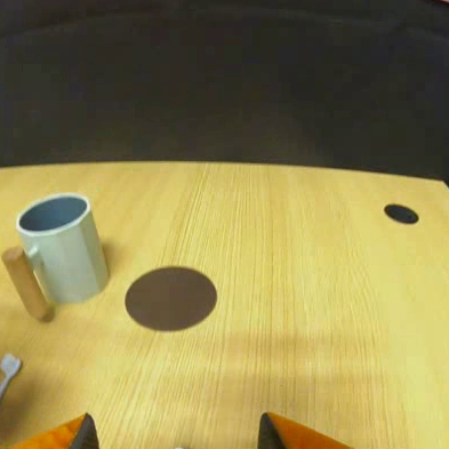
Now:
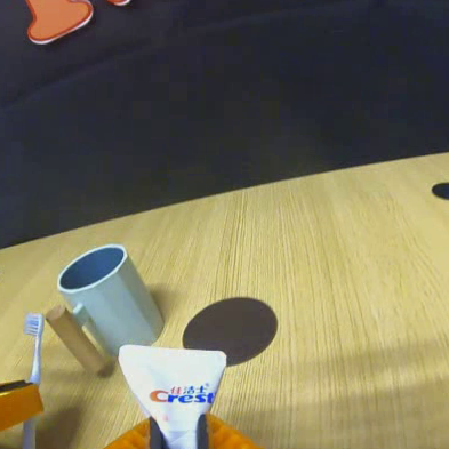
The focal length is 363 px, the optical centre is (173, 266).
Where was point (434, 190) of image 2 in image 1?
[387, 209]
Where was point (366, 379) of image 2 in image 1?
[288, 368]
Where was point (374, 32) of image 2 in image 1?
[384, 56]
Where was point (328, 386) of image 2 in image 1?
[254, 367]
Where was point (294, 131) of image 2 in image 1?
[273, 123]
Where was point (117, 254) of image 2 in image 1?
[80, 205]
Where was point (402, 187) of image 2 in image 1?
[357, 199]
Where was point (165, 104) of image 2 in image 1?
[158, 69]
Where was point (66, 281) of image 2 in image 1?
[25, 223]
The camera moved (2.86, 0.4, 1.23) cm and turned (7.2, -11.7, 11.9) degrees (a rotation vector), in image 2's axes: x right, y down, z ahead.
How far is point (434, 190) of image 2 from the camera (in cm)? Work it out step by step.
Match in image 1: (387, 209)
Lens distortion: too large to triangulate
Depth by eye ≈ 39.6 cm
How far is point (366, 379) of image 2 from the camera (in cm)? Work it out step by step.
Match in image 1: (288, 368)
Lens distortion: too large to triangulate
Depth by eye ≈ 23.8 cm
